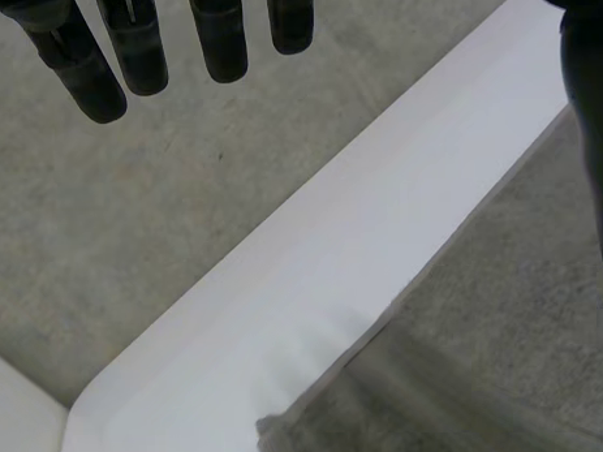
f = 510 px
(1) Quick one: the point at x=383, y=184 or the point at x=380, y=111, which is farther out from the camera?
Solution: the point at x=380, y=111
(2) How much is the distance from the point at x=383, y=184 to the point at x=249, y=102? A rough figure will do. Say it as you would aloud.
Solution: nine inches
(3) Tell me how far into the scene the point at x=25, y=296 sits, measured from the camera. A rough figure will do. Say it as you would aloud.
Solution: twenty-four inches
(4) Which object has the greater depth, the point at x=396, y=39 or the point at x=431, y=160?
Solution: the point at x=396, y=39
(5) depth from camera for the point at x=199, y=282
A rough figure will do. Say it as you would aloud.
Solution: twenty-six inches
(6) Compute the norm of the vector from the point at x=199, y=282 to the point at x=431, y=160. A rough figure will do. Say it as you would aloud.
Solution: thirteen inches
